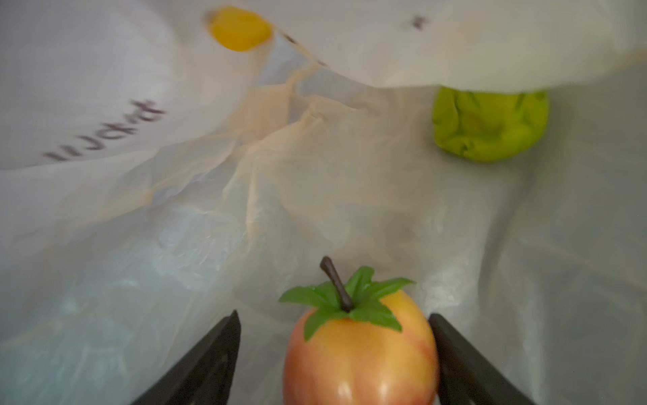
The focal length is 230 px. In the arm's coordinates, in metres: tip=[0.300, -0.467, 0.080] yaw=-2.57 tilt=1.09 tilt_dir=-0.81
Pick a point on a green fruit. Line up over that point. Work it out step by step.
Green fruit: at (487, 125)
Where the gripper would land: (325, 331)
Error right in the picture ~ 0.094 m
Error up in the picture ~ 0.094 m
Picture right, in the arm's axes = (cos(yaw), sin(yaw)) = (cos(-2.57), sin(-2.57)) = (-0.841, -0.541)
Picture up, in the arm's axes = (-sin(yaw), cos(yaw)) = (0.541, -0.841)
Move = error right * picture right + error up * picture up = 0.094 * (-0.841, -0.541) + 0.094 * (0.541, -0.841) = (-0.028, -0.130) m
New position = tip + move = (0.300, -0.467) + (-0.028, -0.130) = (0.272, -0.597) m
Length of the move = sqrt((-0.028)**2 + (-0.130)**2) = 0.133 m
Already lined up (within 0.02 m)? 0.133 >= 0.02, so no
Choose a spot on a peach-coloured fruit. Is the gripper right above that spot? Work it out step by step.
Peach-coloured fruit: at (361, 358)
Where the gripper would land: (325, 331)
Error right in the picture ~ 0.018 m
Error up in the picture ~ -0.009 m
Picture right, in the arm's axes = (cos(yaw), sin(yaw)) = (cos(-2.57), sin(-2.57)) = (-0.841, -0.541)
Picture up, in the arm's axes = (-sin(yaw), cos(yaw)) = (0.541, -0.841)
Move = error right * picture right + error up * picture up = 0.018 * (-0.841, -0.541) + (-0.009) * (0.541, -0.841) = (-0.020, -0.002) m
New position = tip + move = (0.300, -0.467) + (-0.020, -0.002) = (0.280, -0.469) m
Length of the move = sqrt((-0.020)**2 + (-0.002)**2) = 0.02010 m
Lined up (within 0.02 m)? 0.02010 >= 0.02, so no
